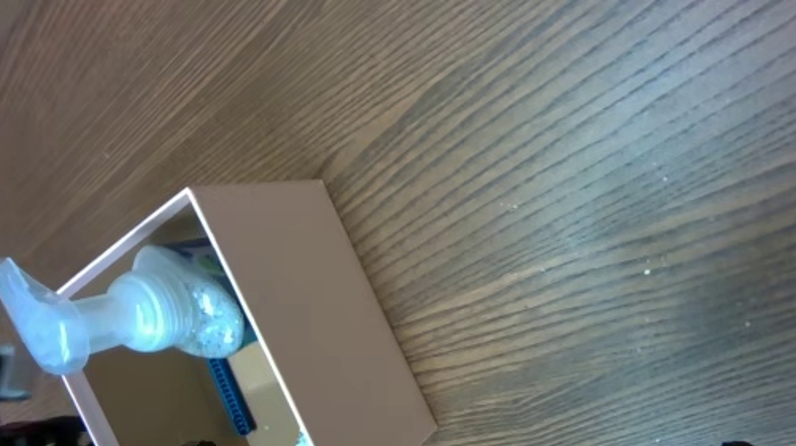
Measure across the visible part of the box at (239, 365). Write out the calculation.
True size: about 21.3 cm
Edge pixels: (93, 435), (376, 301)
Size in the image = sqrt((376 - 93)^2 + (435 - 301)^2) = 313 px
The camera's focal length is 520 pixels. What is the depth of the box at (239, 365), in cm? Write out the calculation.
Depth = focal length * true size / size in the image = 520 * 21.3 / 313 = 35.4 cm
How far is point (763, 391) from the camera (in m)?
0.261
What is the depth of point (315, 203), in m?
0.332
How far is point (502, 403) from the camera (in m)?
0.326
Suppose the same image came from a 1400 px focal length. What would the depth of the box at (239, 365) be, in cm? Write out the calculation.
Depth = focal length * true size / size in the image = 1400 * 21.3 / 313 = 95.3 cm
